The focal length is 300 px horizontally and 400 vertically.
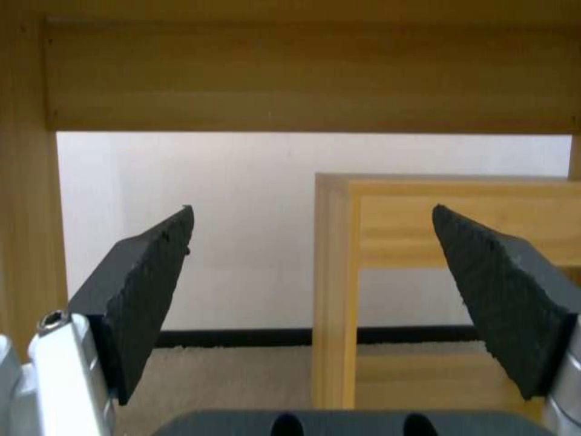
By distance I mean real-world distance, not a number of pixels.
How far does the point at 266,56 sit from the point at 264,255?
50.4 centimetres

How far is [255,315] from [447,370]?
23.37 inches

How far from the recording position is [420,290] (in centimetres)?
102.5

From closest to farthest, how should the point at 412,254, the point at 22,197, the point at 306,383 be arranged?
the point at 412,254, the point at 22,197, the point at 306,383

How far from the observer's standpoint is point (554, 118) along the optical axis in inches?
27.13

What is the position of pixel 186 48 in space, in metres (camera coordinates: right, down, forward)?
(-0.237, -0.285, 0.660)

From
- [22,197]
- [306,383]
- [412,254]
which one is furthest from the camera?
[306,383]

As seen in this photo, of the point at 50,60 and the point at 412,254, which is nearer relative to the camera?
the point at 412,254

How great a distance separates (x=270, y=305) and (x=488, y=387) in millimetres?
636

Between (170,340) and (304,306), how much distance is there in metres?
0.475

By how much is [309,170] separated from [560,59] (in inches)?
25.61

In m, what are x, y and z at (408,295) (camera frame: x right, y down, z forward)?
(0.410, 0.206, 1.026)

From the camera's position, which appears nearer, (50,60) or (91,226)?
(50,60)

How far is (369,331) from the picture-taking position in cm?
103.2

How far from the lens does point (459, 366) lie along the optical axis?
0.751m

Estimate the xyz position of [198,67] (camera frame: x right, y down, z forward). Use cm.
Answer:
(-21.1, -25.6, 67.0)

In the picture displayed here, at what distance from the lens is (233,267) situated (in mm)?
1006

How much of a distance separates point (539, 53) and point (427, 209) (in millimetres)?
550

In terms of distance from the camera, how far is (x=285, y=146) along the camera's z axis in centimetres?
96.3

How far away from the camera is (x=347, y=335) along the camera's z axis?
40.3 cm

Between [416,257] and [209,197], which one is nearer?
[416,257]

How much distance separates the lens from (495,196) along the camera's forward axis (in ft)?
1.256

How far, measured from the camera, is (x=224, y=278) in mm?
1010
